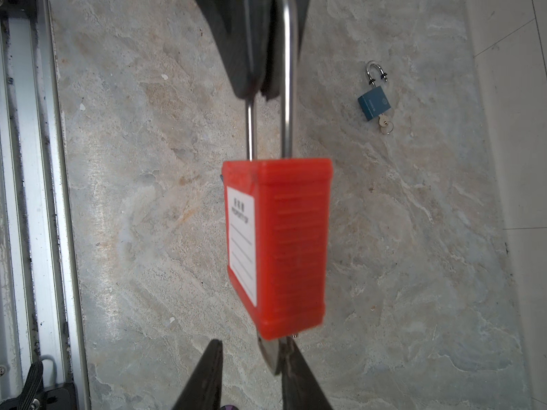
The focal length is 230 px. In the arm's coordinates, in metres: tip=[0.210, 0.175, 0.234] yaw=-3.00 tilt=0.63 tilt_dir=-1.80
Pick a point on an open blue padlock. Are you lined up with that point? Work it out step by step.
Open blue padlock: at (374, 103)
Going straight down, the gripper lands at: (202, 280)
Gap right in the image ≈ 0.269 m
Gap up in the image ≈ 0.258 m
Image right, in the arm's axes = (cos(yaw), sin(yaw)) = (cos(-3.00), sin(-3.00)) = (-0.990, -0.141)
Image up, in the arm's axes = (-sin(yaw), cos(yaw)) = (0.141, -0.990)
Move = gap right × image right + gap up × image up = 0.269 × (-0.990, -0.141) + 0.258 × (0.141, -0.990) = (-0.230, -0.293) m
Goal = tip + move = (0.210, 0.175) + (-0.230, -0.293) = (-0.020, -0.118) m
Length of the move = √((-0.230)² + (-0.293)²) = 0.372 m
Lined up (within 0.02 m)? 0.372 ≥ 0.02, so no
